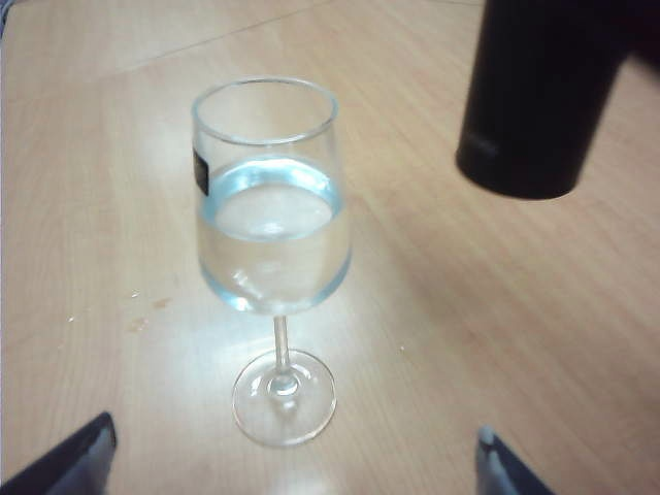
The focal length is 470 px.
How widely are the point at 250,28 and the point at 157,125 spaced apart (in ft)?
1.171

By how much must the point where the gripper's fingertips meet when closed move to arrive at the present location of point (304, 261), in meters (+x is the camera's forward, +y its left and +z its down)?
(0.106, 0.005, -0.032)

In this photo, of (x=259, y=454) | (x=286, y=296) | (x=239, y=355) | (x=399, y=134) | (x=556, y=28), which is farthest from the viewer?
(x=399, y=134)

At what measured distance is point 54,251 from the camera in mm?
429

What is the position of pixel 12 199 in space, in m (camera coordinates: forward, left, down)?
(0.477, 0.330, -0.050)

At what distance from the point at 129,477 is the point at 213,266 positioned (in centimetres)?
17.3

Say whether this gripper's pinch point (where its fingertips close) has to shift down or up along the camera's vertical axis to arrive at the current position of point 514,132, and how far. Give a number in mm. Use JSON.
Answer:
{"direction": "up", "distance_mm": 88}

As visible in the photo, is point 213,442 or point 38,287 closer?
point 213,442

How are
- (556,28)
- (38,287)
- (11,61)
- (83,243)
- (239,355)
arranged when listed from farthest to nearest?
(11,61) → (83,243) → (38,287) → (239,355) → (556,28)

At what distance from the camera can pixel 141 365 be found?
34.8cm

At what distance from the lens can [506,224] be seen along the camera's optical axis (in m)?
0.487

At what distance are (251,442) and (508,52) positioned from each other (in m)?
0.271

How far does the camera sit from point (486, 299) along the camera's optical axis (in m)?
0.410

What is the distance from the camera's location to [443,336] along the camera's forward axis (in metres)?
0.379

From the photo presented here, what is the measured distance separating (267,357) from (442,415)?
13.4 centimetres

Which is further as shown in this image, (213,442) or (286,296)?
(213,442)

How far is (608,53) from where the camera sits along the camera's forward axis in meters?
0.171

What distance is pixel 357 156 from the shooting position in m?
0.566

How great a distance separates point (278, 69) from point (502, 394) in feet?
1.924

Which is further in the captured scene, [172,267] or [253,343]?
[172,267]

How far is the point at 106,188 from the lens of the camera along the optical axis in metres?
0.499

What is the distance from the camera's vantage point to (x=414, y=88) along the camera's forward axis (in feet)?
2.327

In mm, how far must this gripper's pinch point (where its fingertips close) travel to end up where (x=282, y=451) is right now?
234

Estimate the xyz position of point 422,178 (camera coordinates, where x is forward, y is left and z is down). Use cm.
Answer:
(54.0, -9.6, -8.1)

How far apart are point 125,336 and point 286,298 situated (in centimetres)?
21.7

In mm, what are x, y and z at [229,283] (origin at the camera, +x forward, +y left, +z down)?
(208, 49, 15)

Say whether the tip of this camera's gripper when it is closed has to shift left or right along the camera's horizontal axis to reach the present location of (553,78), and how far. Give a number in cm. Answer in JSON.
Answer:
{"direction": "right", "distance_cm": 9.2}
